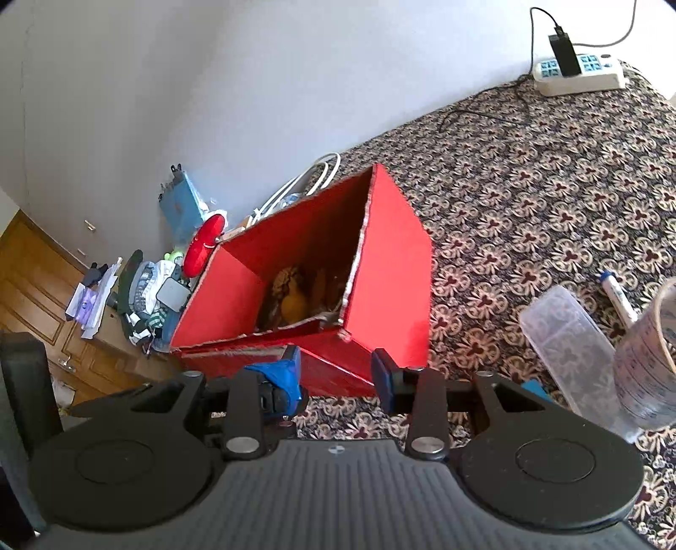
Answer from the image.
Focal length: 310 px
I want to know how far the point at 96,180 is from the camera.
40.1 inches
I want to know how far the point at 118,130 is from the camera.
30.8 inches
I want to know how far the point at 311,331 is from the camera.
8.7 inches
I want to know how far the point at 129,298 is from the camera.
30.1 inches
